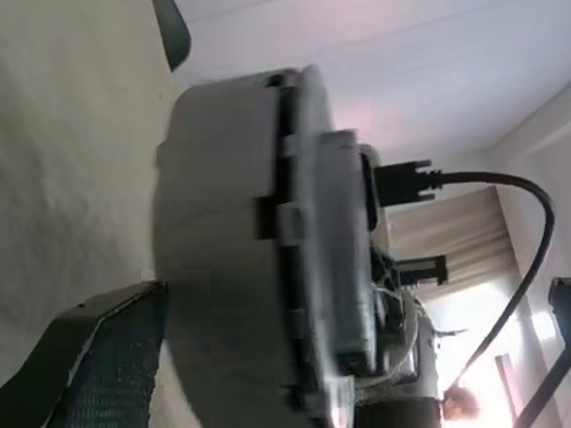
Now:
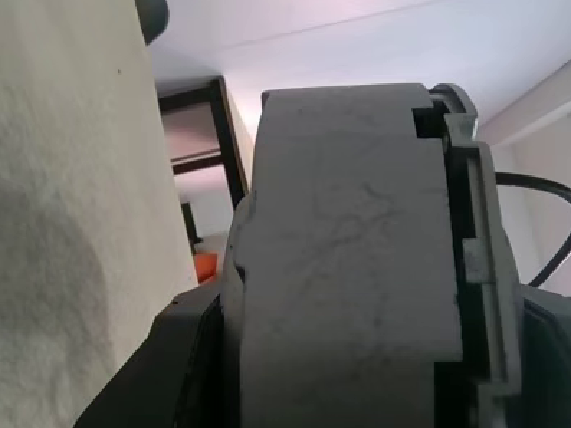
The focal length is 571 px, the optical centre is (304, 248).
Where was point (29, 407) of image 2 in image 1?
hidden
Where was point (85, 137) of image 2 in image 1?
[119, 164]
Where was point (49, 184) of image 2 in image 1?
[89, 210]
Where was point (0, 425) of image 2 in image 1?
out of view
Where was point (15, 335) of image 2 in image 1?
hidden
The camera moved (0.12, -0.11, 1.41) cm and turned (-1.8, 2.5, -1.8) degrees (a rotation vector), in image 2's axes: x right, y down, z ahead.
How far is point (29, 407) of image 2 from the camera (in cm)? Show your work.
Same point in image 1: hidden, so can't triangulate
Depth ≈ 23.0 cm
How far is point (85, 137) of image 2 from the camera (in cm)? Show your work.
Same point in image 1: (119, 164)
Lens distortion: small
Without the rotation = (119, 164) rotated by (1.8, -2.5, 1.8) degrees = (93, 138)
Parallax in x = 93 − 85 = 8 px, too small to triangulate
Depth ≈ 38.9 cm
